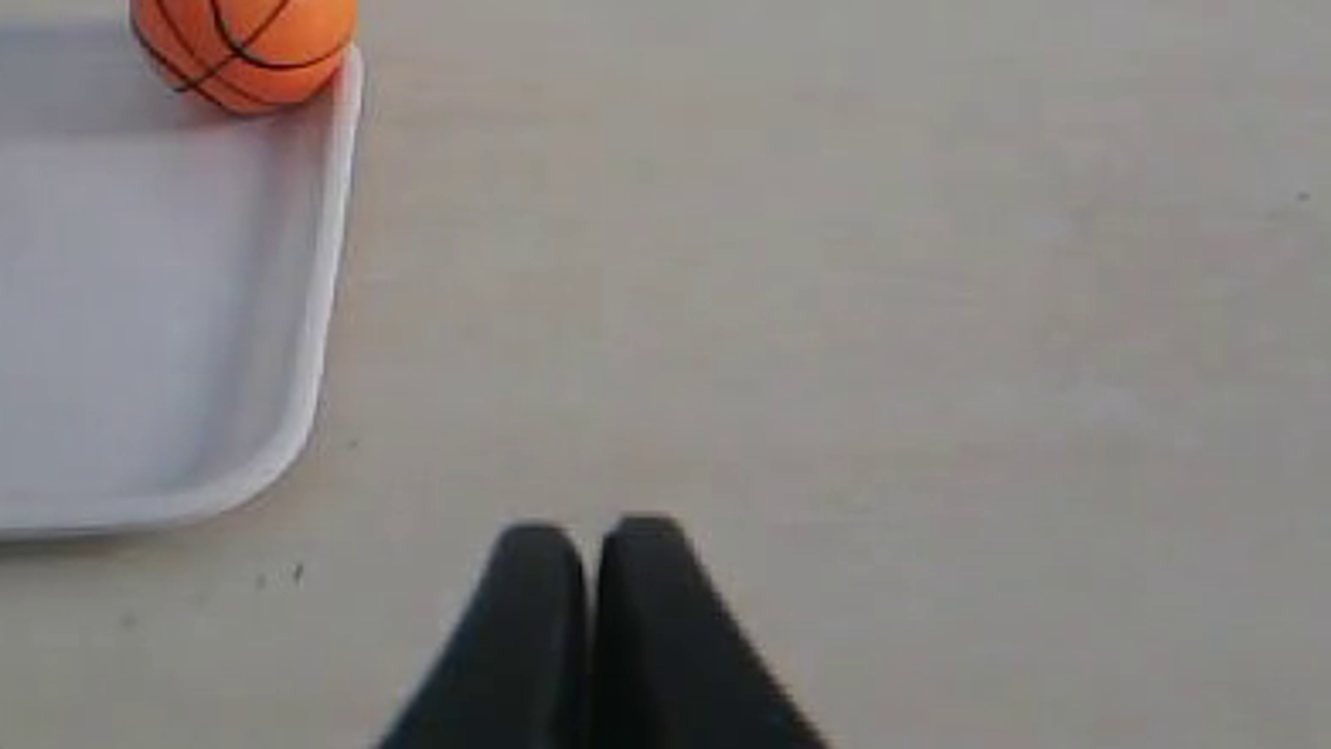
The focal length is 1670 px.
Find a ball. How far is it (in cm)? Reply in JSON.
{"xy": [246, 5], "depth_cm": 42.5}
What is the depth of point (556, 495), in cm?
35.1
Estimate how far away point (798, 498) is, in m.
0.348
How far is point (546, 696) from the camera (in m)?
0.091
